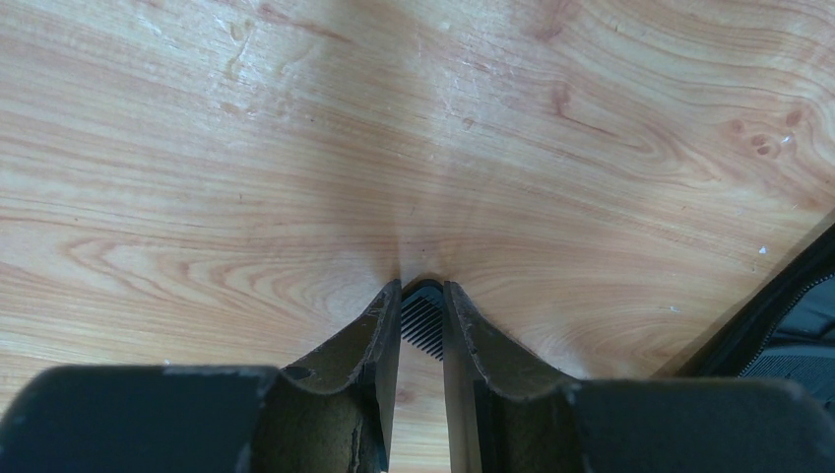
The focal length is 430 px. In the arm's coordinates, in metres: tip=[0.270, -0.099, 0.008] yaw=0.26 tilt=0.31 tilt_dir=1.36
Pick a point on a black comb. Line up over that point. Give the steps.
Black comb: pixel (421, 309)
Where the gripper would land: (421, 289)
Offset right in the image ~ 0.000 m
Offset up in the image ~ -0.010 m
Image right, in the arm's axes = (cos(yaw), sin(yaw)) = (cos(0.26), sin(0.26)) = (0.966, 0.257)
Image up, in the arm's axes = (-sin(yaw), cos(yaw)) = (-0.257, 0.966)
Move = offset right * image right + offset up * image up = 0.000 * (0.966, 0.257) + (-0.010) * (-0.257, 0.966) = (0.003, -0.010) m
New position = tip + move = (0.270, -0.099) + (0.003, -0.010) = (0.273, -0.109) m
Length of the move = sqrt(0.003**2 + (-0.010)**2) = 0.010 m
Lined up already (within 0.02 m)? 0.010 < 0.02, so yes
